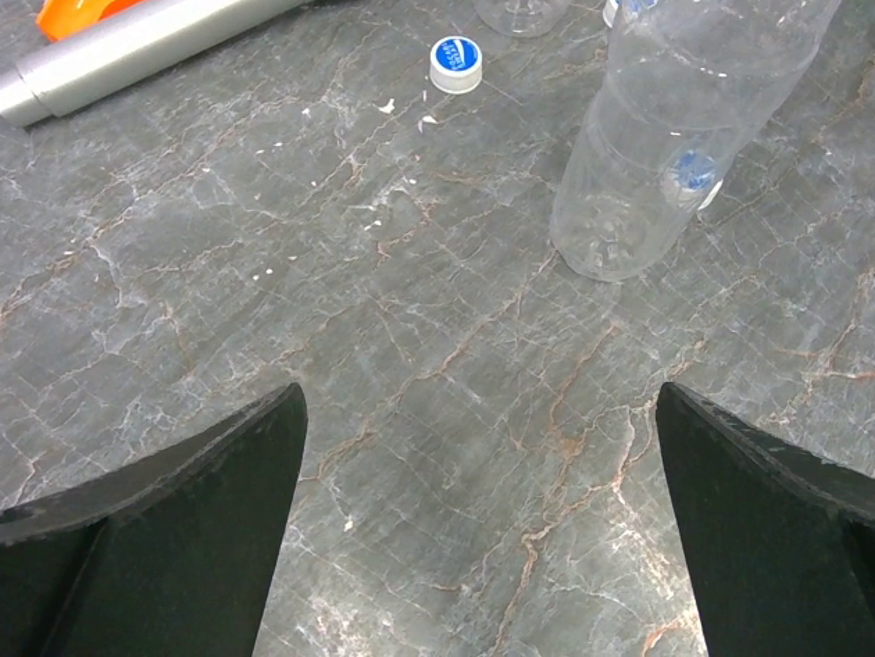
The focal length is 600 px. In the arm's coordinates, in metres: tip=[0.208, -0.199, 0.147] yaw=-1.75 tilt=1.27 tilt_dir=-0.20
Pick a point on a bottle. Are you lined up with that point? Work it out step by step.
Bottle: at (711, 52)
Where the gripper would land if lowered vertically: (469, 478)
Error right in the image ≈ 0.067 m
Error up in the image ≈ 0.101 m
Image right, in the arm's axes = (cos(yaw), sin(yaw)) = (cos(-1.75), sin(-1.75)) = (-0.178, -0.984)
Image up, in the arm's axes = (-sin(yaw), cos(yaw)) = (0.984, -0.178)
Move = error right × image right + error up × image up = 0.067 × (-0.178, -0.984) + 0.101 × (0.984, -0.178) = (0.087, -0.084) m
Target = tip + move = (0.208, -0.199) + (0.087, -0.084) = (0.295, -0.283) m
Distance to move = √(0.087² + (-0.084)²) = 0.121 m
Lined up (within 0.02 m)? 0.121 ≥ 0.02, so no
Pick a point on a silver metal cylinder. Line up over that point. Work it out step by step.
Silver metal cylinder: at (167, 28)
Where the gripper would land if lowered vertically: (469, 478)
Error right in the image ≈ -0.166 m
Error up in the image ≈ 0.232 m
Image right, in the arm's axes = (cos(yaw), sin(yaw)) = (cos(-1.75), sin(-1.75)) = (-0.178, -0.984)
Image up, in the arm's axes = (-sin(yaw), cos(yaw)) = (0.984, -0.178)
Move = error right × image right + error up × image up = -0.166 × (-0.178, -0.984) + 0.232 × (0.984, -0.178) = (0.258, 0.122) m
Target = tip + move = (0.208, -0.199) + (0.258, 0.122) = (0.466, -0.077) m
Distance to move = √(0.258² + 0.122²) = 0.285 m
Lined up before the move (within 0.02 m)? 0.285 ≥ 0.02, so no
